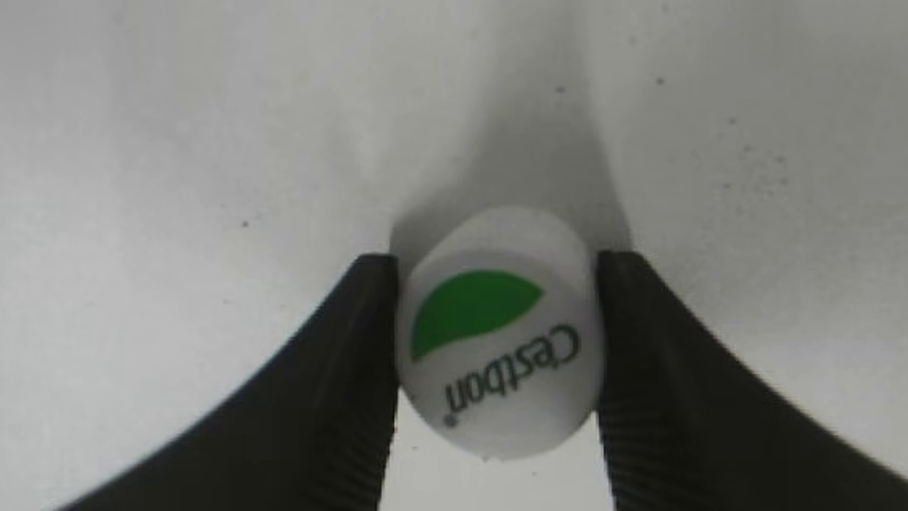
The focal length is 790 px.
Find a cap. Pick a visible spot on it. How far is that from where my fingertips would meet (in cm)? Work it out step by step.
Where the fingertips would meet: at (500, 312), depth ≈ 12.1 cm
Cap: at (499, 350), depth ≈ 10.8 cm
Ahead = object depth − fingertip depth = 10.8 − 12.1 = -1.3 cm
Right of the fingertips ≈ 0.0 cm
Down from the fingertips ≈ 0.2 cm
Total distance = √(ahead² + right² + down²) = √((-1.3)² + 0.0² + 0.2²) = 1.3 cm
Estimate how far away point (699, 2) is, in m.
0.10
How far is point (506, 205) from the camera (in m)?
0.12
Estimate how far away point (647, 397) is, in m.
0.09
